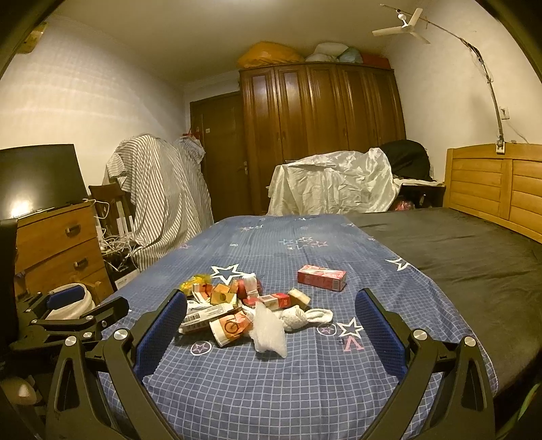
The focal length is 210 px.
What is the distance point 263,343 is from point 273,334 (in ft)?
0.07

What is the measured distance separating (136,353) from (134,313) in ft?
1.44

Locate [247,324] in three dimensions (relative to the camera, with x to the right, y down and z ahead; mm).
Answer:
(-41, 160, 338)

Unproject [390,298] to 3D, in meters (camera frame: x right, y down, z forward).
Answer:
(0.286, 0.156, 0.423)

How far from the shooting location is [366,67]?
171.6cm

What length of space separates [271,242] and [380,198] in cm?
111.2

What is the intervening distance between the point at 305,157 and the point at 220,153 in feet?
4.02

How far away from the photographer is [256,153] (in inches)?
83.57

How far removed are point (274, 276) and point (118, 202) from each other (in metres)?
1.50

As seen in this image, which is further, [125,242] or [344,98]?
[344,98]

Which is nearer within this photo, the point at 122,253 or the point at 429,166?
the point at 122,253

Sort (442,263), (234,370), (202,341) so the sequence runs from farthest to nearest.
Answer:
1. (442,263)
2. (202,341)
3. (234,370)

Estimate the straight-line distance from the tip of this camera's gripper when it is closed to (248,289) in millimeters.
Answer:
337

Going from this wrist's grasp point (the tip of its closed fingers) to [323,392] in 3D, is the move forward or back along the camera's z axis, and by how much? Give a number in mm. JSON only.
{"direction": "forward", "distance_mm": 81}

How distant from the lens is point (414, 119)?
162.1 cm

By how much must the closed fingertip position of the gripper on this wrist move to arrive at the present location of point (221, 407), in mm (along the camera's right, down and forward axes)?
(-67, 194, 67)

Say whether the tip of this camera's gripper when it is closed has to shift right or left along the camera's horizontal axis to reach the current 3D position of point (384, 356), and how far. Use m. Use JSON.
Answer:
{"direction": "right", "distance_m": 0.052}

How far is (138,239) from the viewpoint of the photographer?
124.2 cm

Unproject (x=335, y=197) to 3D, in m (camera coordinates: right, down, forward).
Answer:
(0.516, -0.283, 1.614)

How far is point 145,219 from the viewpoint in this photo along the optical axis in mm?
1331

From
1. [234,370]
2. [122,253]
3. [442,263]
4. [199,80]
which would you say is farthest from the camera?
[199,80]

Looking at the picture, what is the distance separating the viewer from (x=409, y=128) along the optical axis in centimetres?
178.1

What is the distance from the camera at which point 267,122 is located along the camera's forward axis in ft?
6.67

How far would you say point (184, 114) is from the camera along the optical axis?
2480 millimetres

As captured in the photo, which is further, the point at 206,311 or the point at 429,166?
the point at 429,166

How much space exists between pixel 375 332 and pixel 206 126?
307.5 cm

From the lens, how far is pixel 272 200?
1.69 metres
